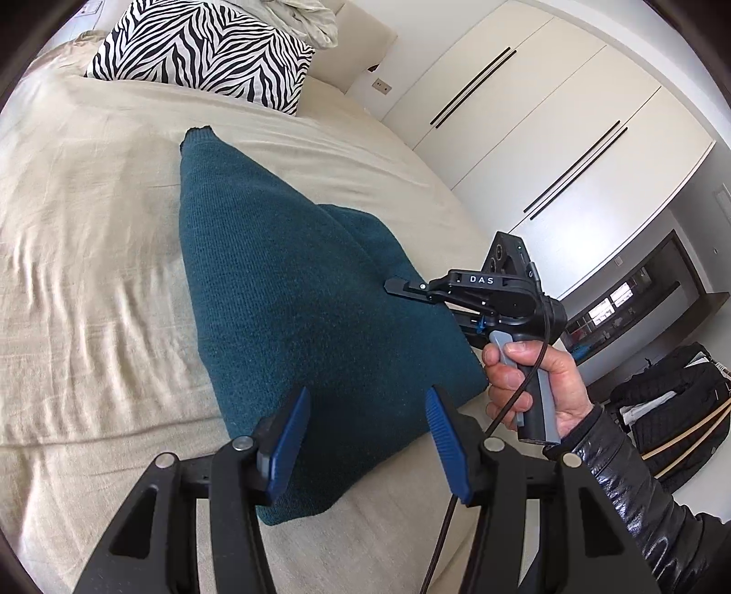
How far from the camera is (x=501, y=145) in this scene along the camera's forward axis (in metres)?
1.561

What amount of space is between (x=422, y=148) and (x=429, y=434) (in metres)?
2.340

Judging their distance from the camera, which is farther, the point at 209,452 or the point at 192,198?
the point at 192,198

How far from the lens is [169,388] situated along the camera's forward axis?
13.4 cm

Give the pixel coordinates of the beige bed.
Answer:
(92, 256)

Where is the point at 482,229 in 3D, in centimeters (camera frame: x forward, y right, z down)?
(180.3, 83.0, -61.7)

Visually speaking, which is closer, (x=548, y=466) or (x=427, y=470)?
(x=548, y=466)

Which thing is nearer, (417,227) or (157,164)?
(157,164)

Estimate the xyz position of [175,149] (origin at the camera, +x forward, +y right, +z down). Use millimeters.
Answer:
(238, -231, -203)

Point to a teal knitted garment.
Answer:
[293, 293]

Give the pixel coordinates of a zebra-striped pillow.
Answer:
(206,50)

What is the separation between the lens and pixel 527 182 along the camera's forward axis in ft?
4.967

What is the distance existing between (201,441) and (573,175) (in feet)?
6.870

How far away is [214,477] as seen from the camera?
5.8 centimetres

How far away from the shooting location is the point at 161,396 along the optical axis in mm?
128

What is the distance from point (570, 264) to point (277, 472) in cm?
196.0

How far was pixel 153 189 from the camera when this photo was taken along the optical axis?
193 millimetres

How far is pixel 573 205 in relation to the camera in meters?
1.336

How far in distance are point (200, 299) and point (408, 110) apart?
261.8cm

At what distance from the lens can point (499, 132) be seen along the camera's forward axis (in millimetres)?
1546
